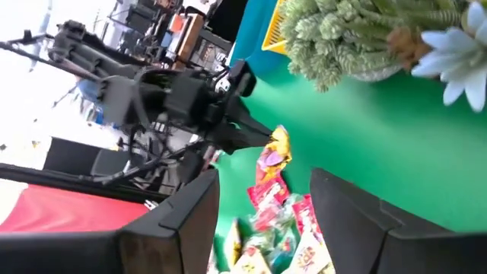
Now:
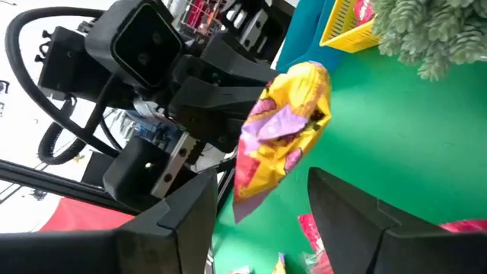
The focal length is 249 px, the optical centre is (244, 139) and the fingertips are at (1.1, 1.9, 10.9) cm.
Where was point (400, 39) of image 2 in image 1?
[298, 67]
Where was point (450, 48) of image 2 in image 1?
[323, 77]
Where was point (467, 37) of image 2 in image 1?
[330, 71]
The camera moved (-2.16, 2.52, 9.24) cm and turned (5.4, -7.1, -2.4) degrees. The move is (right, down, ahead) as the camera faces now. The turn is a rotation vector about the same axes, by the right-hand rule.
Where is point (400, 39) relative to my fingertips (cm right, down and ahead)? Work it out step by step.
Same point in image 1: (298, 67)
Lens distortion: small
Without the rotation = (298, 67) rotated by (-5.4, 7.1, 2.4) degrees = (332, 93)
Disparity in x = 332 - 400 = -68 px
Pixels from centre = 332 - 244 = 88 px
Depth = (focal length * move right - pixels from centre * move ahead) / disparity = (249 * (-2.16) - 88 * 9.24) / (-68) = (-537.84 - 813.12) / (-68) = -1350.96 / (-68) = 19.9 cm
Right of the camera ≈ 12.7 cm
Down from the camera ≈ -8.0 cm
Offset = (right, down, depth) - fingertips = (12.7, -8.0, 19.9) - (1.1, 1.9, 10.9) = (11.6, -9.9, 9.0) cm
Between the fingers? no
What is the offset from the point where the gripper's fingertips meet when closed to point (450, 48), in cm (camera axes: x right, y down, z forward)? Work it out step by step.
Same point in image 1: (323, 77)
Lens distortion: small
Without the rotation = (323, 77) rotated by (-5.4, 7.1, 2.4) degrees = (359, 103)
Disparity in x = 359 - 450 = -91 px
Pixels from centre = 359 - 244 = 115 px
Depth = (focal length * move right - pixels from centre * move ahead) / disparity = (249 * (-2.16) - 115 * 9.24) / (-91) = (-537.84 - 1062.6) / (-91) = -1600.44 / (-91) = 17.6 cm
Right of the camera ≈ 14.8 cm
Down from the camera ≈ -6.5 cm
Offset = (right, down, depth) - fingertips = (14.8, -6.5, 17.6) - (1.1, 1.9, 10.9) = (13.7, -8.4, 6.7) cm
Between the fingers? no
